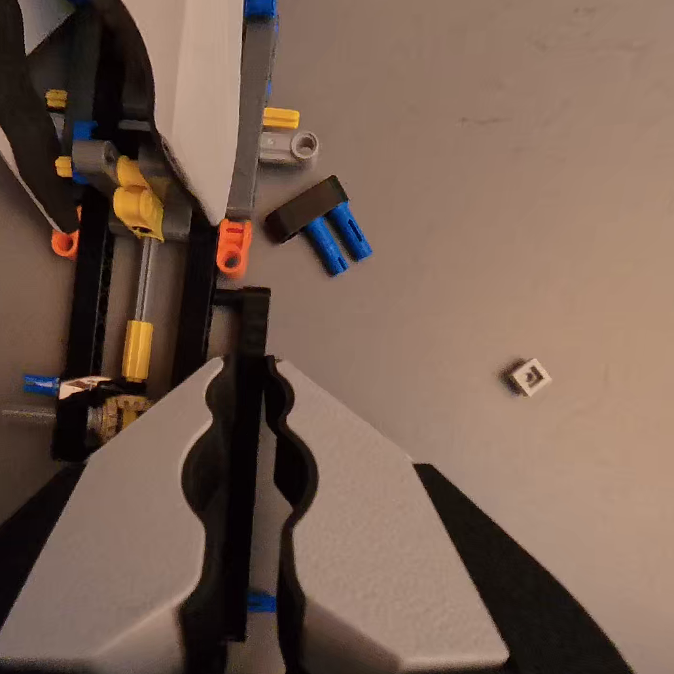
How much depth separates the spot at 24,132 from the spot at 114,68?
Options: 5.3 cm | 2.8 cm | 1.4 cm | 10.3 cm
2.8 cm
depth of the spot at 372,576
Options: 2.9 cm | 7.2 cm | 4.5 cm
7.2 cm
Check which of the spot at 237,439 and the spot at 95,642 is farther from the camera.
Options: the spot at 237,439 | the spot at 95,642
the spot at 237,439
